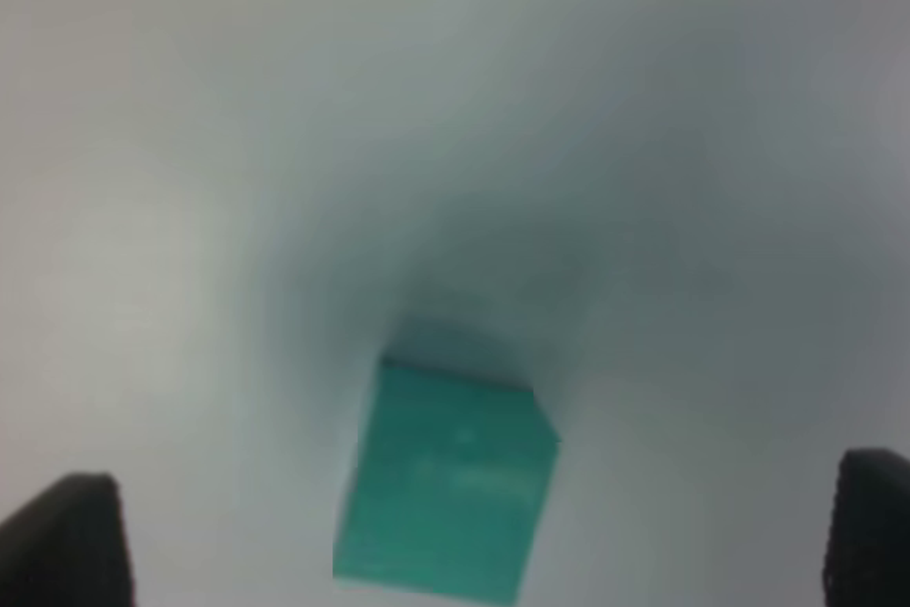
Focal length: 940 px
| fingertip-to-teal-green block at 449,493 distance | 8.4 cm |
